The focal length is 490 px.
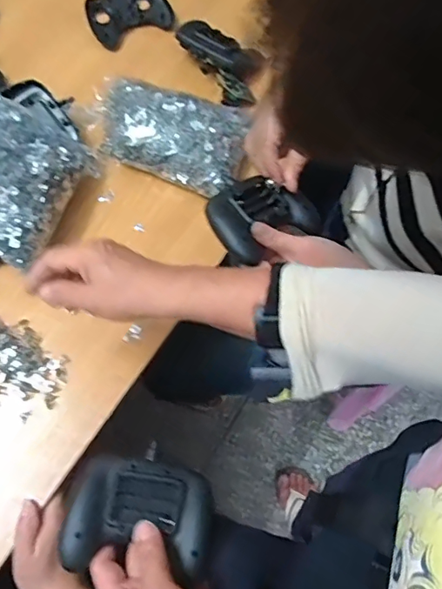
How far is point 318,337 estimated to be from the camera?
1.182 feet

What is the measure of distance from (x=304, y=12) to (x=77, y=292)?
263 millimetres

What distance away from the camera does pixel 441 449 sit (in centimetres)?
24.3

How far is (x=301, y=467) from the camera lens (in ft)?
4.266

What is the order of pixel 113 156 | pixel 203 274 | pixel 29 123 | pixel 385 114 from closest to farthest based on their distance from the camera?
pixel 385 114, pixel 203 274, pixel 29 123, pixel 113 156

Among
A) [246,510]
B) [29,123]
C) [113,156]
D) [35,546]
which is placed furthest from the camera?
[246,510]

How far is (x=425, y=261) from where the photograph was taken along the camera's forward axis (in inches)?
20.29

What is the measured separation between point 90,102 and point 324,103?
536 millimetres

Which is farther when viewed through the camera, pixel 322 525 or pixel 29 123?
pixel 29 123

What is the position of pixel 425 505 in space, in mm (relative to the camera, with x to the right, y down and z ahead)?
(95, 99, 230)

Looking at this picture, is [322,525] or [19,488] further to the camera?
[19,488]

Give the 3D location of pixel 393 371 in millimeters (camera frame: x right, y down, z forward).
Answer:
(125, 56, 358)

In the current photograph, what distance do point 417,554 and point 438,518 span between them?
19 mm

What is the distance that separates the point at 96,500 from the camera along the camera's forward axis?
1.317ft

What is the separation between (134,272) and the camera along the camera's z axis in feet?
1.269

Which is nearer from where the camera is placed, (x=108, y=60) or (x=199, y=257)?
(x=199, y=257)

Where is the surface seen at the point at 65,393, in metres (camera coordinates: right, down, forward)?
(-0.174, 0.111, 0.547)

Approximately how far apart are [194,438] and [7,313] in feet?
2.575

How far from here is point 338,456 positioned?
1.321 metres

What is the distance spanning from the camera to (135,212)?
63.6 centimetres

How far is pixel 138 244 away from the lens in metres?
0.620

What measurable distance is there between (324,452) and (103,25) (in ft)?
3.635

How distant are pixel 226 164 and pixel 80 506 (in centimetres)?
42.4
